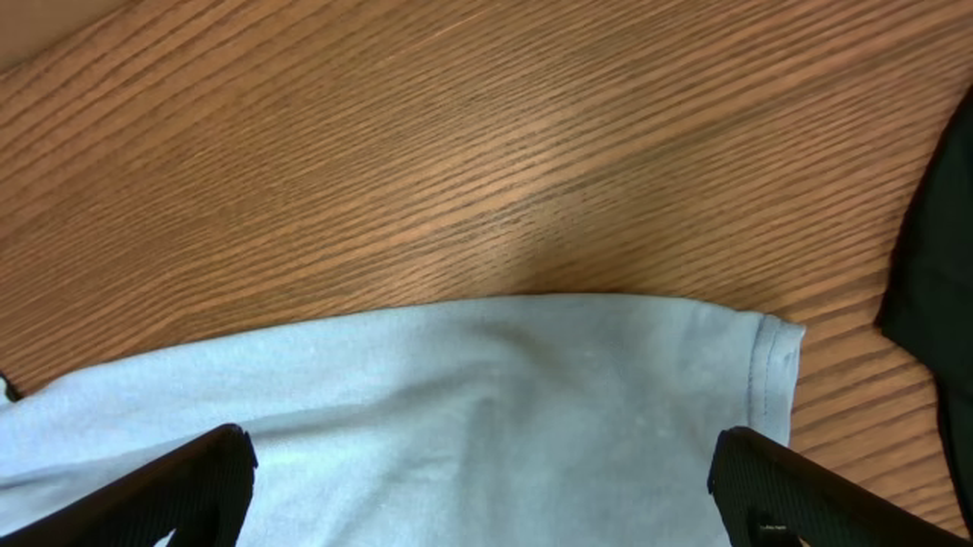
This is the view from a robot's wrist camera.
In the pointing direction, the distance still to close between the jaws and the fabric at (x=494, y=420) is 4in.
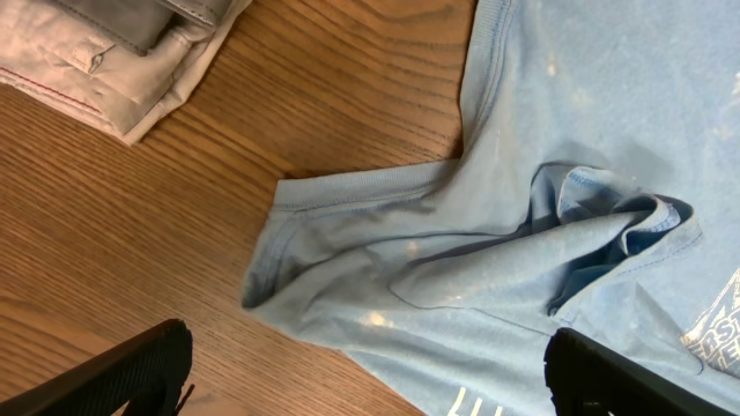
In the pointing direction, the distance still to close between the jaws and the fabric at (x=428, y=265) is 4in.
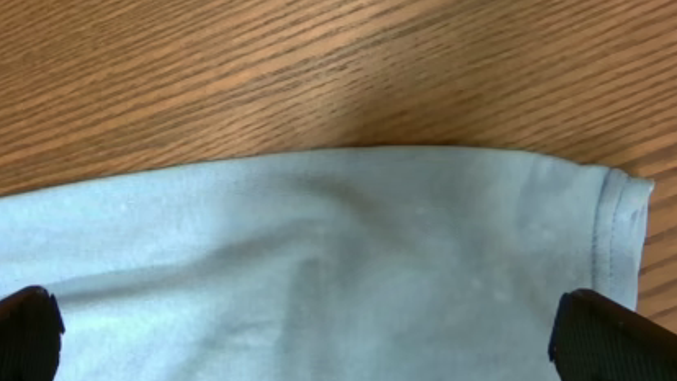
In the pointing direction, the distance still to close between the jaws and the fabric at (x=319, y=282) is 4in.
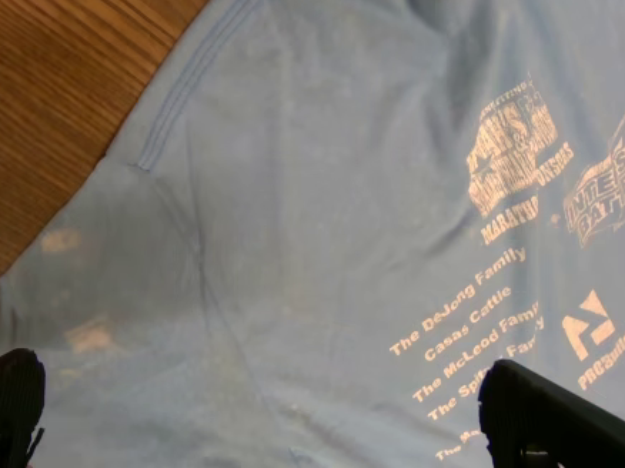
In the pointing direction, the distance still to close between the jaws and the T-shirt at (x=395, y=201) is 7in.
